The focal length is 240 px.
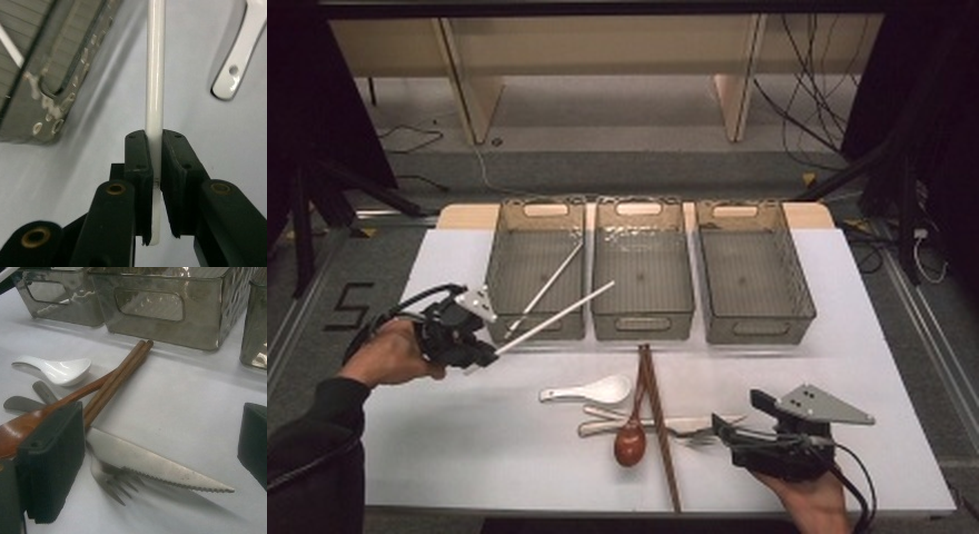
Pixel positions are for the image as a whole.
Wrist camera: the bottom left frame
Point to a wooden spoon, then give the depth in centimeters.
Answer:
[9,431], 19.3 centimeters

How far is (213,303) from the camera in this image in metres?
0.216

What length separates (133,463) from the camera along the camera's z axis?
165 millimetres

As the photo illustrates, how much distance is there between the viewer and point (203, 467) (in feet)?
0.558

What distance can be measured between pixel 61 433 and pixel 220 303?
19.8cm

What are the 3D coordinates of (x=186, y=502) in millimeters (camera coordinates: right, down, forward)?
(35, 66, 156)

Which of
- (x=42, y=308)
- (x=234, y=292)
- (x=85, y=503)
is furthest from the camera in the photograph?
(x=42, y=308)

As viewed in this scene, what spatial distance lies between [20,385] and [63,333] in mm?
107

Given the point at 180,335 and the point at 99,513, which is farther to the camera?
the point at 180,335

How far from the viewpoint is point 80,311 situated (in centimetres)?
32.7

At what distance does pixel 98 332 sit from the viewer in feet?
1.081

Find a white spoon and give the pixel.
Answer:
(54,368)

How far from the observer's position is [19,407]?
0.247 m

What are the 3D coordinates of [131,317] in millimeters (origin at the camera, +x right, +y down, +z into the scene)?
(-2, -96, 279)

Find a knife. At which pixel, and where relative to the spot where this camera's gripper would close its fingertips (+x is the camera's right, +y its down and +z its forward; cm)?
[155,467], offset (0.3, 3.7, 4.6)

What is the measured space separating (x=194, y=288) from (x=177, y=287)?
0.016 metres

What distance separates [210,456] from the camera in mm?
174

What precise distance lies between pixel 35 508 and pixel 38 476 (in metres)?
0.011

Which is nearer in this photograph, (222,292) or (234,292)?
(222,292)

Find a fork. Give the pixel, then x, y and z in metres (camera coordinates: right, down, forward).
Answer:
[112,481], at (-0.014, 0.057, 0.172)

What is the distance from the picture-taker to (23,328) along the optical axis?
381 mm
